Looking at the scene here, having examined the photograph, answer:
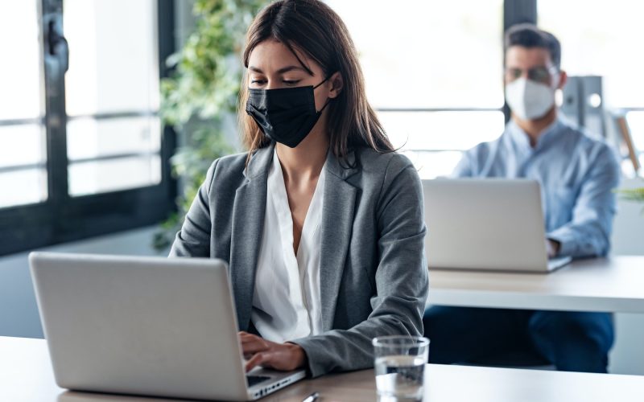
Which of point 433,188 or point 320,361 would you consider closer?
point 320,361

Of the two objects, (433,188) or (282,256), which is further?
(433,188)

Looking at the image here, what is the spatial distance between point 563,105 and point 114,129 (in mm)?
2039

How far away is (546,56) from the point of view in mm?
3061

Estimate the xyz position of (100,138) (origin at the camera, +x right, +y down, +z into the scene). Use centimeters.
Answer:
(-99, -28, 406)

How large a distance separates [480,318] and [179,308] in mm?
1569

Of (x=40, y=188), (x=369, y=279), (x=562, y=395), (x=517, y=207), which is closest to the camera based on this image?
(x=562, y=395)

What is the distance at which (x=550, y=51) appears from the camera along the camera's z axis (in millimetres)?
3047

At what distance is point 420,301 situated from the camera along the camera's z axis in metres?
1.58

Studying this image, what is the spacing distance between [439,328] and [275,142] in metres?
0.97

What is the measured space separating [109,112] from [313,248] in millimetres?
2620

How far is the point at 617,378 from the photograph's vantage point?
1.35 metres

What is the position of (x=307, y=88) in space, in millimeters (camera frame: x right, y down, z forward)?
(-27, -217, 1743)

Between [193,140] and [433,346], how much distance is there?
7.70ft

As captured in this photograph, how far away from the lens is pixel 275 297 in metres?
1.73

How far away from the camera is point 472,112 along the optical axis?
14.7 ft

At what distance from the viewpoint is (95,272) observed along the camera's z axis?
1.20m

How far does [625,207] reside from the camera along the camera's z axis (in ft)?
11.4

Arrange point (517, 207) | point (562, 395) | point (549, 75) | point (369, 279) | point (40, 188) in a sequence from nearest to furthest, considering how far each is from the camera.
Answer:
point (562, 395) < point (369, 279) < point (517, 207) < point (549, 75) < point (40, 188)

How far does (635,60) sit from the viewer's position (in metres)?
4.17

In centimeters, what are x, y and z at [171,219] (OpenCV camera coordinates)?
(-71, 9, 427)

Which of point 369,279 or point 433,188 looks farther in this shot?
point 433,188

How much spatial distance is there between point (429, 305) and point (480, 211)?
0.45 m
